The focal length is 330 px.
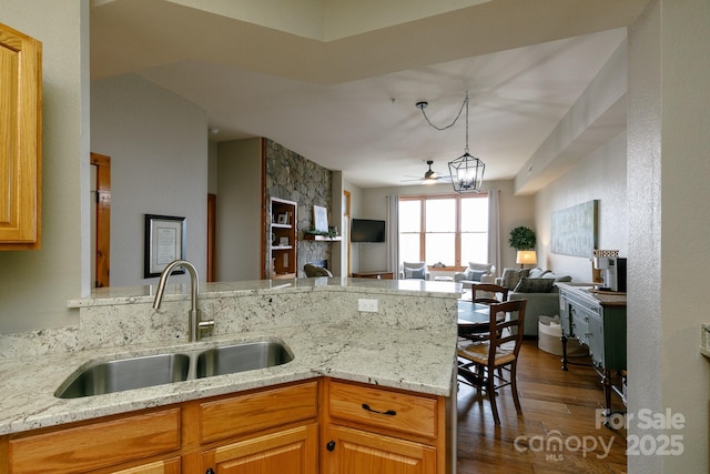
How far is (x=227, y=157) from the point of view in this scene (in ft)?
16.5

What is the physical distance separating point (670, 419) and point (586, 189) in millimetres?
4035

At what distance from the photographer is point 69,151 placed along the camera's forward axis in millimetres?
1417

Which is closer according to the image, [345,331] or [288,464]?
[288,464]

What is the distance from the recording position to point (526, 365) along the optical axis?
362 cm

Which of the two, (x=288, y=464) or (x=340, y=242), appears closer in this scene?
(x=288, y=464)

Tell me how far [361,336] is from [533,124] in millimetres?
3962

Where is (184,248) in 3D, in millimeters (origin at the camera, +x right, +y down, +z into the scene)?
(-1779, 116, 3482)

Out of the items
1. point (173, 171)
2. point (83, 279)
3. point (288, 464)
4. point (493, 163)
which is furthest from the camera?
point (493, 163)

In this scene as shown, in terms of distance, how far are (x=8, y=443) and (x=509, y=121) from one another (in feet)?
15.6

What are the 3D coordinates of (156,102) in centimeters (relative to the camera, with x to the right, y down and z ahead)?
(-191, -129, 321)

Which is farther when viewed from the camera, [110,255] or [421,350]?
[110,255]

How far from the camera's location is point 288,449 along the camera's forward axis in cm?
118

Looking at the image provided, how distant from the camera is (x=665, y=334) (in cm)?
137

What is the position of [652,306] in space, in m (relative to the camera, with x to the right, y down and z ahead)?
(1.28, 0.30, 1.43)

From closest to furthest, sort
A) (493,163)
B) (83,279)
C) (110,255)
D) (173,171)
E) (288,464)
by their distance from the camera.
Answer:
(288,464) → (83,279) → (110,255) → (173,171) → (493,163)

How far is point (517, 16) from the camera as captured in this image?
5.19 feet

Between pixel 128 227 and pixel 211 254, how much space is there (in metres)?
2.03

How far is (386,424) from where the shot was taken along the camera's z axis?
1.16m

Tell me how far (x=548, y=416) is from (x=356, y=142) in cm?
408

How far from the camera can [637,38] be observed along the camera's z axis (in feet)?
5.16

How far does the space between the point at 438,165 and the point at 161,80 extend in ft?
15.9

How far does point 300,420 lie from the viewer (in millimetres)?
1209
